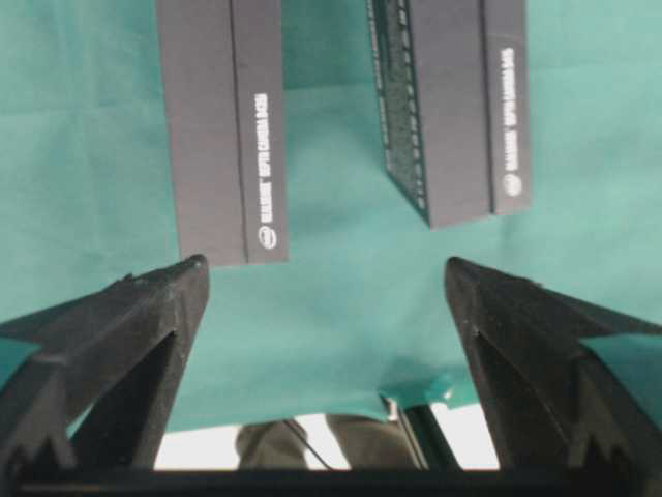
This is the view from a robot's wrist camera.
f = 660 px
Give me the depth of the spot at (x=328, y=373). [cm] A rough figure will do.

46cm

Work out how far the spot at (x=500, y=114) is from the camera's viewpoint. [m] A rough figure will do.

0.32m

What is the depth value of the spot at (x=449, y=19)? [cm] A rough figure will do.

30cm

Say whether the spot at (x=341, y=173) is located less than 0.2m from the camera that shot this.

No

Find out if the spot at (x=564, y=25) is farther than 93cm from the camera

No

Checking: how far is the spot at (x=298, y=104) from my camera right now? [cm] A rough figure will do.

39cm

